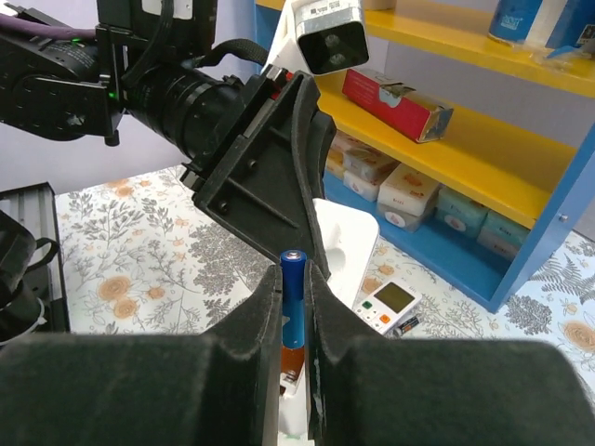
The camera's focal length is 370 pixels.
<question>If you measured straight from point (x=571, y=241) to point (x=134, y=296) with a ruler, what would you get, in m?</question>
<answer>~0.635 m</answer>
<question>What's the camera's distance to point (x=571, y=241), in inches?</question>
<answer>21.8 in or so.</answer>
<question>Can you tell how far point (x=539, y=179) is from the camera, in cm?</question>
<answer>It's about 41.7 cm away.</answer>
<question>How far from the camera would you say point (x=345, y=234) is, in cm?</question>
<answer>Close to 20.7 cm.</answer>
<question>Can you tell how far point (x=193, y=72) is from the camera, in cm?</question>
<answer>It's 25.1 cm away.</answer>
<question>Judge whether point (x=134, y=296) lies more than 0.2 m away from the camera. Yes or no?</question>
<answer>yes</answer>
